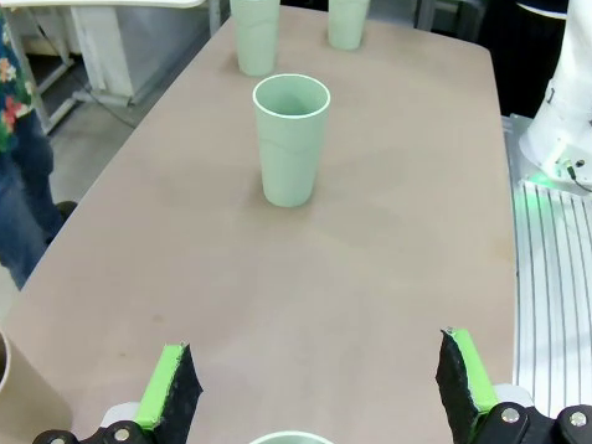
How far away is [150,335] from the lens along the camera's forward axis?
0.47m

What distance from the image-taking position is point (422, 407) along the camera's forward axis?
17.15 inches

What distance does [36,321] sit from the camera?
467mm

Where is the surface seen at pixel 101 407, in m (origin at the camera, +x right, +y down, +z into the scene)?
(-0.201, 0.195, 0.413)

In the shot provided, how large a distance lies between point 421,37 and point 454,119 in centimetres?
31.0

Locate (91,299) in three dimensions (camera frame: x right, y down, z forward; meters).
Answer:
(-0.243, 0.094, 0.494)

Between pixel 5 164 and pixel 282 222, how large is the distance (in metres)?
0.65

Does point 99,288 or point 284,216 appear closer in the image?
point 99,288

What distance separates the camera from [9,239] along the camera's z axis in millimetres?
873

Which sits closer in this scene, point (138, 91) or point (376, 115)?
point (376, 115)

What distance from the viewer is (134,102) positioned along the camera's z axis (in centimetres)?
221.0

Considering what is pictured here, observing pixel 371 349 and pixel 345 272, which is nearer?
pixel 371 349

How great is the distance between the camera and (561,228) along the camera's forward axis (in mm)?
784

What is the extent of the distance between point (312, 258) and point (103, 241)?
0.27m

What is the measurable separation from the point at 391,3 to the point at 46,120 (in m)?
2.63

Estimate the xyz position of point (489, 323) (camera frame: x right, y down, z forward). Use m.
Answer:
(0.233, 0.121, 0.500)

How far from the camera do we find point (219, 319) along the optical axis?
0.49 meters

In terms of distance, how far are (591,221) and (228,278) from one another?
2.461 feet

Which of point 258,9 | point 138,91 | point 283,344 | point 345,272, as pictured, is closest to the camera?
point 283,344

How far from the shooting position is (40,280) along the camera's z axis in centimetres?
50.4

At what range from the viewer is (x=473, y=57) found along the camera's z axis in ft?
2.97

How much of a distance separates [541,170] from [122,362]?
2.864 ft

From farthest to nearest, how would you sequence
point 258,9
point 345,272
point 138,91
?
point 138,91 > point 258,9 > point 345,272
